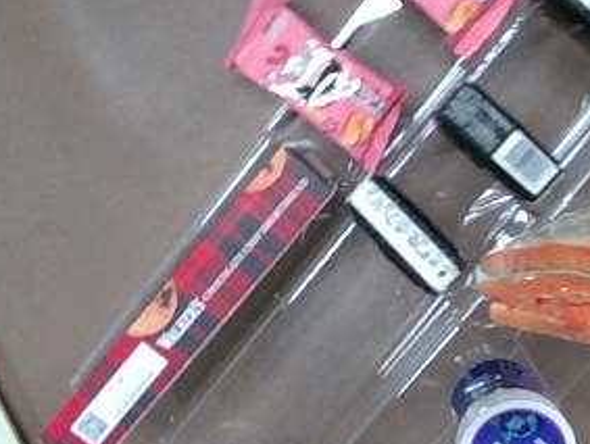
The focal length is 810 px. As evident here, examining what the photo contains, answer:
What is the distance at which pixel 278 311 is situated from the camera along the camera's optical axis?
578 mm

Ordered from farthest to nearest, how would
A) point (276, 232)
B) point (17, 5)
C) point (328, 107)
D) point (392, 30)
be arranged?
point (17, 5) > point (392, 30) > point (328, 107) > point (276, 232)

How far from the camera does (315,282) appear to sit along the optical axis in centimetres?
57.4

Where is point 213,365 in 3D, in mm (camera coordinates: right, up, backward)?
(-57, -105, -590)

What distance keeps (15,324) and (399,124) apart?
317 mm

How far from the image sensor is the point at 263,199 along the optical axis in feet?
1.570

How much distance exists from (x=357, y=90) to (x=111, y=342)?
257 mm

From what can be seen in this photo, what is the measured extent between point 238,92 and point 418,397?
250mm

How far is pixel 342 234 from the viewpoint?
0.566 meters

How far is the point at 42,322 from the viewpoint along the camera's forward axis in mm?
619

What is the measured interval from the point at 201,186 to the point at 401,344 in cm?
18.3

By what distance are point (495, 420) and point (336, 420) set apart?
0.795ft

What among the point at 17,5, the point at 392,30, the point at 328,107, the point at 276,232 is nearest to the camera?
the point at 276,232

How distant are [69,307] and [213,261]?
0.178 meters

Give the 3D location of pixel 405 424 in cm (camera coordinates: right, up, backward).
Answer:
(7.8, -14.4, -55.8)

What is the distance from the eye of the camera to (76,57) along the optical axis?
0.599 meters

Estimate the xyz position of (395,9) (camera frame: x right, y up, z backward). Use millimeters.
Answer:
(70, 146, -564)

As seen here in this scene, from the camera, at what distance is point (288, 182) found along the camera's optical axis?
0.476 metres

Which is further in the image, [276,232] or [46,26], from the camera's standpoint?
[46,26]

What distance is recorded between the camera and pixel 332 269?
571 millimetres

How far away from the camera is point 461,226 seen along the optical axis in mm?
560

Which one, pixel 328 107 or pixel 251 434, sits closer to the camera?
pixel 328 107
